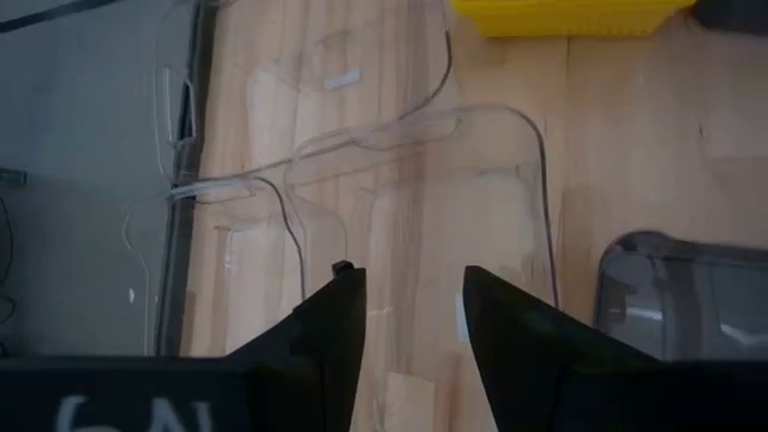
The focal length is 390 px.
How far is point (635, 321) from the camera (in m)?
0.27
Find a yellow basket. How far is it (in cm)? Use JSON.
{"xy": [519, 18], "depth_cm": 29.4}
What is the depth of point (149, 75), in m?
0.50
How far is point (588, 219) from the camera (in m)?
0.29
